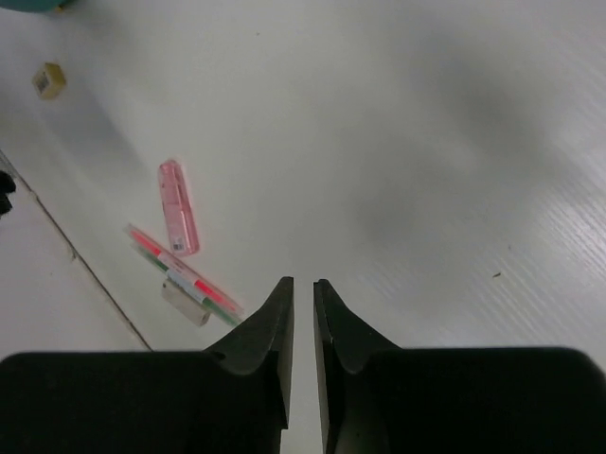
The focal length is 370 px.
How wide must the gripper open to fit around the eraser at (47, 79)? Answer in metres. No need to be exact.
~0.04m
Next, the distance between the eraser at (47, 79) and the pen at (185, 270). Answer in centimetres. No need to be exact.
~23cm
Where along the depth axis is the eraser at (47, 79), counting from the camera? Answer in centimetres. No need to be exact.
~36cm
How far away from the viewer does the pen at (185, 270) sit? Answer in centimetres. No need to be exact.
~35cm
